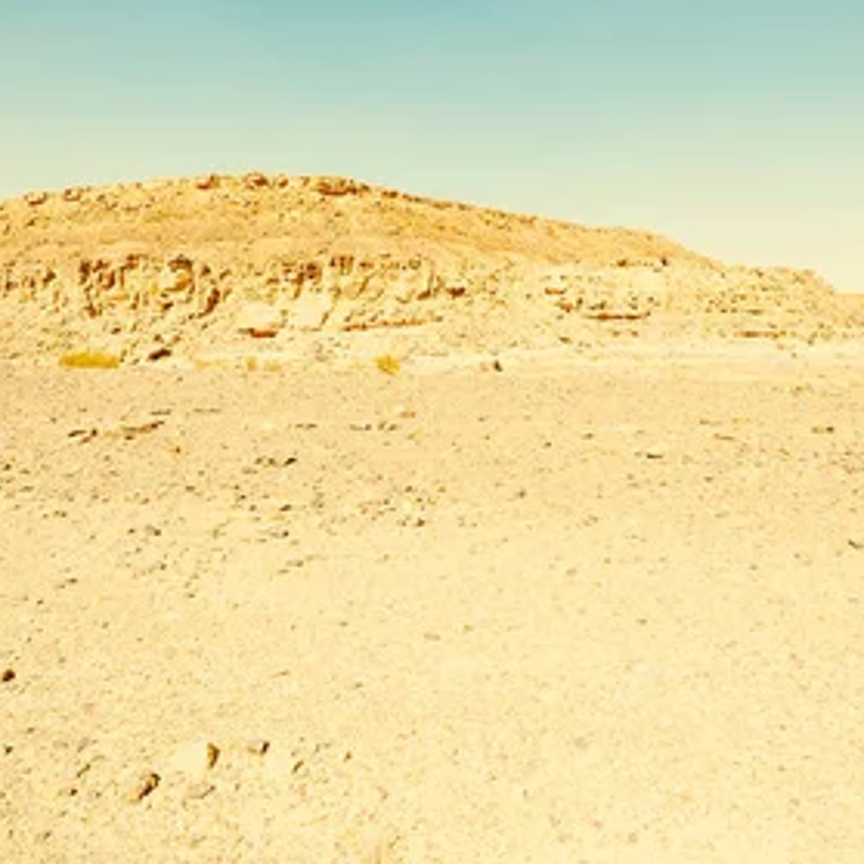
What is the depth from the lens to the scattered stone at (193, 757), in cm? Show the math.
Edges: (165, 759), (218, 759)
True span parallel to the image plane: about 23.9 cm
Span in the image = 218 - 165 = 53 px
Focal length: about 870 px
Depth = focal length * true span / span in the image = 870 * 23.9 / 53 = 392.3 cm
